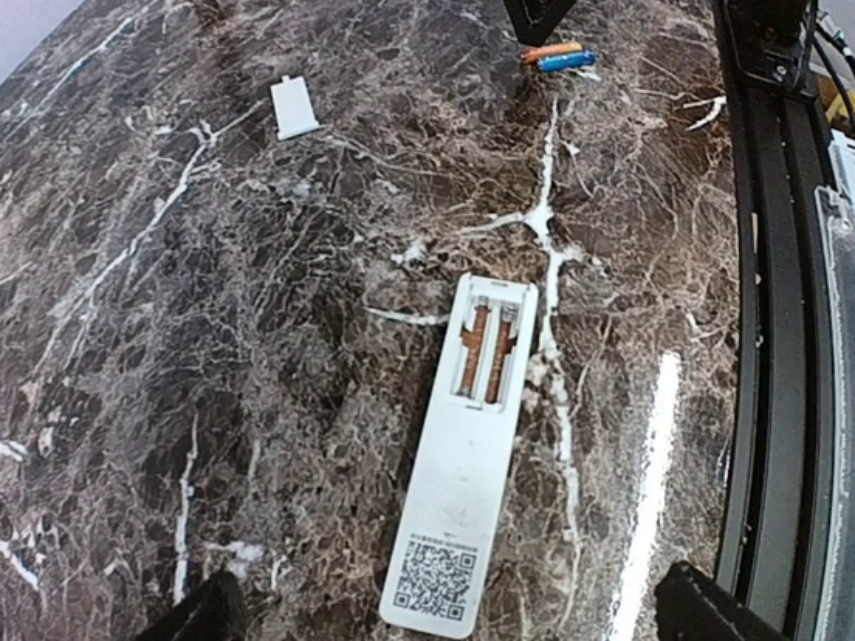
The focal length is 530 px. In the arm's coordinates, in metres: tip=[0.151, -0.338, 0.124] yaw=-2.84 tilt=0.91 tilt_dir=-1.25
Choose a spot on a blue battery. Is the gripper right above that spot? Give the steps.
Blue battery: pixel (586, 56)
Spot straight below the gripper: (460, 594)
Gap right in the picture ≈ 0.096 m
Gap up in the picture ≈ 0.316 m
Picture right, in the arm's axes = (cos(yaw), sin(yaw)) = (cos(-2.84), sin(-2.84)) = (-0.955, -0.297)
Picture up, in the arm's axes = (-sin(yaw), cos(yaw)) = (0.297, -0.955)
Move = gap right × picture right + gap up × picture up = 0.096 × (-0.955, -0.297) + 0.316 × (0.297, -0.955) = (0.002, -0.330) m
New position = tip + move = (0.151, -0.338) + (0.002, -0.330) = (0.153, -0.668) m
Distance to move = √(0.002² + (-0.330)²) = 0.330 m
Lined up (within 0.02 m)? 0.330 ≥ 0.02, so no
